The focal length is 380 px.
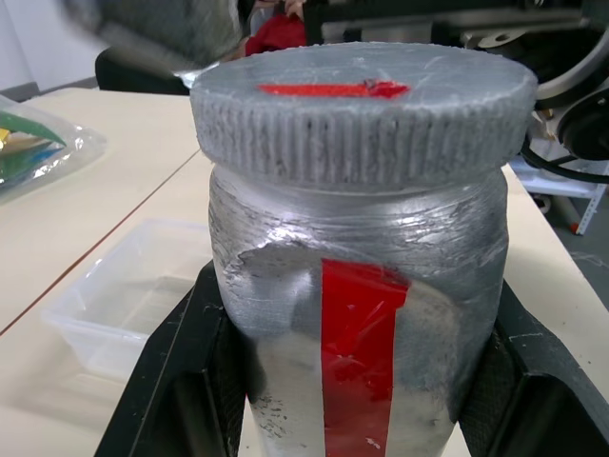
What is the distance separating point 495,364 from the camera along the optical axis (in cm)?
6.2

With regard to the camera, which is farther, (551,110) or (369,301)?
(551,110)

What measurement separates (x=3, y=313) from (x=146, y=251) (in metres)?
0.095

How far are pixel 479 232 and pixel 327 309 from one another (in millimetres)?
25

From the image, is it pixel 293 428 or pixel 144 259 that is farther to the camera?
pixel 144 259

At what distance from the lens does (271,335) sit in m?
0.061

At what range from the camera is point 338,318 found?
56 mm

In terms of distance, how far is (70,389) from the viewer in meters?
0.198

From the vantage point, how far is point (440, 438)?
7.1cm

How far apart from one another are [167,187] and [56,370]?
0.756ft

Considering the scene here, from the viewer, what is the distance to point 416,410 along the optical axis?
0.209 ft

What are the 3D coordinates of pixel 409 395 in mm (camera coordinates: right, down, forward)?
(17, 27, 61)

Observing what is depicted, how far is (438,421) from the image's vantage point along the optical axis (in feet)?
0.221

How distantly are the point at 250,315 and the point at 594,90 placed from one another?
0.845ft

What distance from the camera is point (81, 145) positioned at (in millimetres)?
439

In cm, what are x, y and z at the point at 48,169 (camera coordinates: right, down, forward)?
(-27.7, -6.5, 40.0)

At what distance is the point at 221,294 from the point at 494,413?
0.051 meters

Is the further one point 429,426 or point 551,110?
point 551,110

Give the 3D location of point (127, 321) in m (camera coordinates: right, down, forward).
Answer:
(-0.113, 0.059, 0.239)

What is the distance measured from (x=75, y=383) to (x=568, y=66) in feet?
1.078

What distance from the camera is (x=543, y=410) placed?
57 mm
